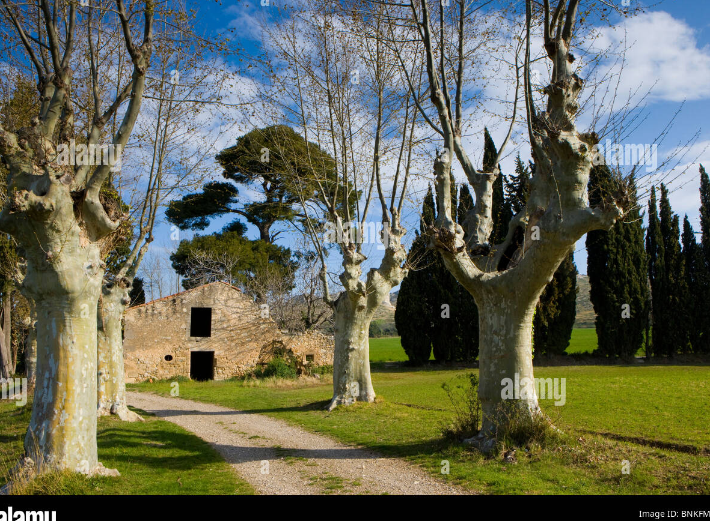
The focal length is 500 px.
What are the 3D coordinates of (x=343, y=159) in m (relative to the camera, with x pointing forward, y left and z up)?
(13.45, 0.31, 2.73)

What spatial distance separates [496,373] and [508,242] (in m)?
2.52

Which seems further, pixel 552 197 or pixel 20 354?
pixel 20 354

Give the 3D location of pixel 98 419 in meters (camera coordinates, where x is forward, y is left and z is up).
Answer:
(11.62, 5.98, -3.72)

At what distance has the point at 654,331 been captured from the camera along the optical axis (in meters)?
26.9

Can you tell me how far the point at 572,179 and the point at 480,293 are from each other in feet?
7.05

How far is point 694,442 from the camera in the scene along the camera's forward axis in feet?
24.8

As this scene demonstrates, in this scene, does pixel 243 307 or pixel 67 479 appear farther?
pixel 243 307

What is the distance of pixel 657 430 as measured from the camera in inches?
341

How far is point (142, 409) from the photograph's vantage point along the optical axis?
49.3ft

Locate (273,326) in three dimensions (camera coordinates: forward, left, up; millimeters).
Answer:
(27281, 4473, -3603)

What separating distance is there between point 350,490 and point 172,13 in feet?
21.8

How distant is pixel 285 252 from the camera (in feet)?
108

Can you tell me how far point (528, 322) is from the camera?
7466mm

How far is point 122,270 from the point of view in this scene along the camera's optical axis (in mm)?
12456

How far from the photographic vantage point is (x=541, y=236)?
705 centimetres

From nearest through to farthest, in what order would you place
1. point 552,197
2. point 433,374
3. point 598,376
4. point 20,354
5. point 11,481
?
point 11,481 → point 552,197 → point 598,376 → point 433,374 → point 20,354

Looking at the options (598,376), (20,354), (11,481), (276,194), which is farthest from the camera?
(20,354)

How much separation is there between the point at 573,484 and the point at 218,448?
5.95 m

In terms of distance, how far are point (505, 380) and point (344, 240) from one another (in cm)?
704

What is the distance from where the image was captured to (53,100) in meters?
7.10

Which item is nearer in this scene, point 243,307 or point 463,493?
point 463,493

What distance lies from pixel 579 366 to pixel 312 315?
1442cm
